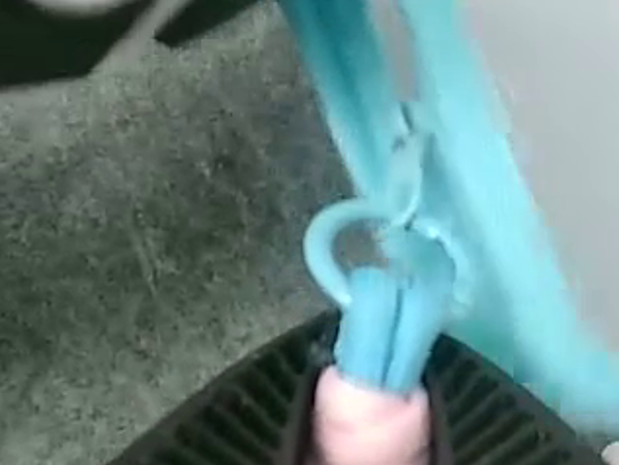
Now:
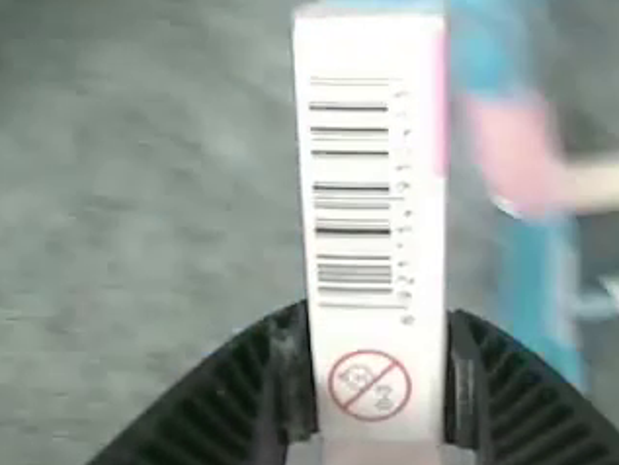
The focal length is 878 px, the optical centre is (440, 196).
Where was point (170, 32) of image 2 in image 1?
[312, 299]
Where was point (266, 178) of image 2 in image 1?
hidden
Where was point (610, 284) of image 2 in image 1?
out of view
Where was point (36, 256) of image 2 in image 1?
out of view
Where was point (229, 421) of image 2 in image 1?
on the gripper
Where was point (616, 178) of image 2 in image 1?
out of view
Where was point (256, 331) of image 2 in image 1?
on the gripper
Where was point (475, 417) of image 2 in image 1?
on the gripper
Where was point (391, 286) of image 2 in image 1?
out of view
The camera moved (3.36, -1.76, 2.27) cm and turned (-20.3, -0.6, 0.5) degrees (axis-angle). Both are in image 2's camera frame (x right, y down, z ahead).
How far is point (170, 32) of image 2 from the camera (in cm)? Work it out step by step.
Same point in image 1: (312, 299)
Lens distortion: small
With the camera's turn undone = (312, 299) rotated by (20.3, 0.6, -0.5) degrees = (318, -15)
Parallax in x = 318 − 170 = 148 px
Pixels from centre = 318 − 440 = -122 px
Depth = (focal length × move right − pixels from centre × move ahead) ÷ parallax = (878 × 3.36 − (-122) × 2.27) ÷ 148 = (2950.08 − (-276.94)) ÷ 148 = 3227.02 ÷ 148 = 21.8 cm
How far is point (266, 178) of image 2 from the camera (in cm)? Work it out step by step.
Same point in image 1: hidden, so can't triangulate
Depth by eye ≈ 22.7 cm
